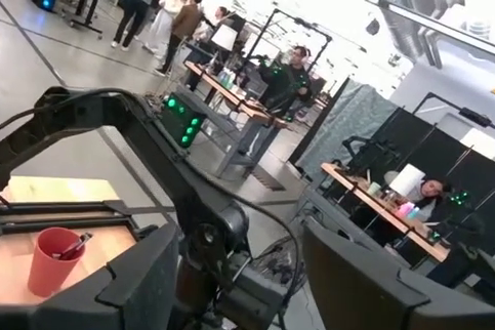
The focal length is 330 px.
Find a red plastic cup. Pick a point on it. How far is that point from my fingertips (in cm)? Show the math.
Where the fingertips would meet: pixel (246, 238), depth ≈ 10.9 cm
Red plastic cup: pixel (49, 270), depth ≈ 55.4 cm
Ahead = object depth − fingertip depth = 55.4 − 10.9 = 44.5 cm
Right of the fingertips ≈ -28.5 cm
Down from the fingertips ≈ 12.9 cm
Total distance = √(ahead² + right² + down²) = √(44.5² + (-28.5)² + 12.9²) = 54.4 cm
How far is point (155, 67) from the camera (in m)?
5.916
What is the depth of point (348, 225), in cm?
298.1
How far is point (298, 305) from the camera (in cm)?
247.3
